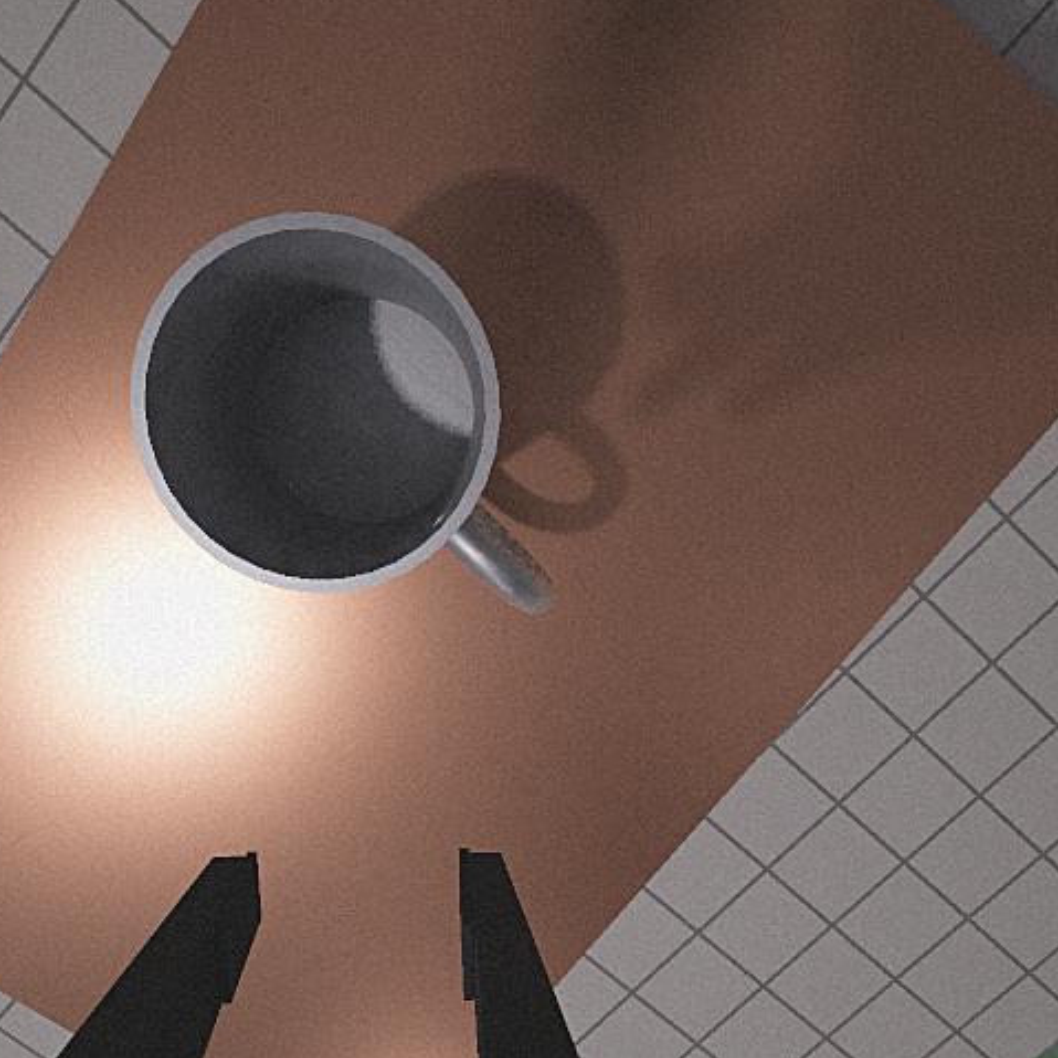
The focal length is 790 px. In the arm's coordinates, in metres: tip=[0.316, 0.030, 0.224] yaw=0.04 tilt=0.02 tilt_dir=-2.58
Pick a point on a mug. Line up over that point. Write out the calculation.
Mug: pixel (325, 411)
Going straight down, the gripper lands at: (421, 574)
Offset right in the picture ~ -0.030 m
Offset up in the picture ~ 0.055 m
Picture right, in the arm's axes = (cos(yaw), sin(yaw)) = (cos(0.04), sin(0.04)) = (0.999, 0.040)
Picture up, in the arm's axes = (-sin(yaw), cos(yaw)) = (-0.040, 0.999)
Move = offset right * picture right + offset up * picture up = -0.030 * (0.999, 0.040) + 0.055 * (-0.040, 0.999) = (-0.032, 0.054) m
New position = tip + move = (0.316, 0.030) + (-0.032, 0.054) = (0.284, 0.084) m
Length of the move = sqrt((-0.032)**2 + 0.054**2) = 0.063 m
Lined up before moving (within 0.02 m)? 0.063 >= 0.02, so no
